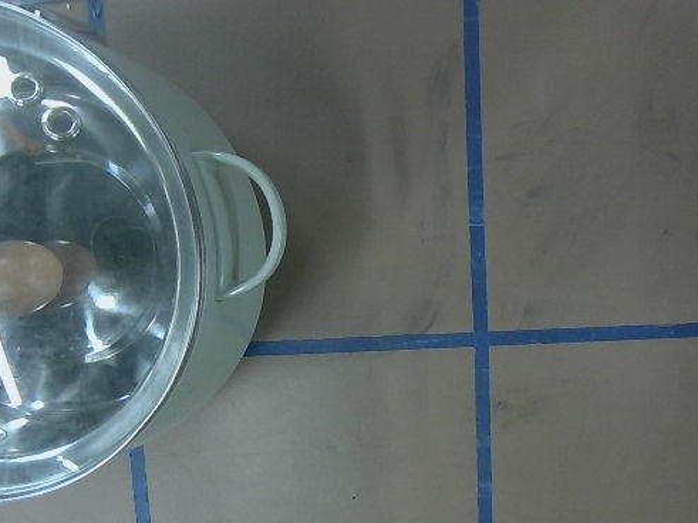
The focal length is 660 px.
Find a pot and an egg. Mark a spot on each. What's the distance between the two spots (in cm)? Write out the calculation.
Pot: at (113, 263), depth ≈ 39.8 cm
Egg: at (24, 270), depth ≈ 36.8 cm
Gap across the image ≈ 3.7 cm
Depth gap = 39.8 - 36.8 = 3.0 cm
Straight-line distance = √(gap across the image² + depth gap²) = √(3.7² + 3.0²) = 4.8 cm
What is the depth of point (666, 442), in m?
0.449
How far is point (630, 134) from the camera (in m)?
0.421
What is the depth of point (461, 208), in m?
0.430
